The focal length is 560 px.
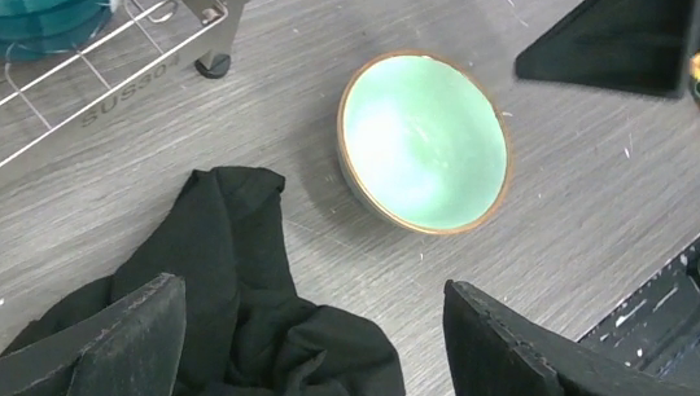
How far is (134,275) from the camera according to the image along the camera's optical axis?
0.906 feet

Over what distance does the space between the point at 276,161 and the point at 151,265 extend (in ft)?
0.405

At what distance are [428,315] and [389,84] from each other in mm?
157

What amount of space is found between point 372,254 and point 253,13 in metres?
0.190

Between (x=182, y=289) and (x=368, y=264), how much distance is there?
24.4 cm

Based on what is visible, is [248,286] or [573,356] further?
[248,286]

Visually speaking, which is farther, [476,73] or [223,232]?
[476,73]

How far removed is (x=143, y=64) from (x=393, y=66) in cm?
16.1

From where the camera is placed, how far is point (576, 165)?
0.474 m

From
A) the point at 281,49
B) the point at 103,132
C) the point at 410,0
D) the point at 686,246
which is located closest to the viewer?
the point at 103,132

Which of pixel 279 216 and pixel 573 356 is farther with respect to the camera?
pixel 279 216

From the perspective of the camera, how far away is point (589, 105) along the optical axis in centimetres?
49.9

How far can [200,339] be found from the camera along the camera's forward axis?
0.275m

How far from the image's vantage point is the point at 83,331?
96 millimetres

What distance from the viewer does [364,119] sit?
0.377 metres

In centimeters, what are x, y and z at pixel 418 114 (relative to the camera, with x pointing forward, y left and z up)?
(39.2, -4.6, 5.7)

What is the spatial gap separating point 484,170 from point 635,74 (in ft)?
0.421

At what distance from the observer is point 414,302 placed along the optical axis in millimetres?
383

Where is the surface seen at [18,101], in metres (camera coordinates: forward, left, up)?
(0.321, 0.196, 0.057)

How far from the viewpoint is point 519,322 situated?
4.15 inches

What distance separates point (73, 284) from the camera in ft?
1.002

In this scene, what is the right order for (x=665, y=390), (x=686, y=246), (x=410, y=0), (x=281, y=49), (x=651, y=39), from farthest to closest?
(x=686, y=246)
(x=410, y=0)
(x=281, y=49)
(x=651, y=39)
(x=665, y=390)

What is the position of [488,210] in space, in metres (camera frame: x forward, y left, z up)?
(0.351, -0.085, -0.008)
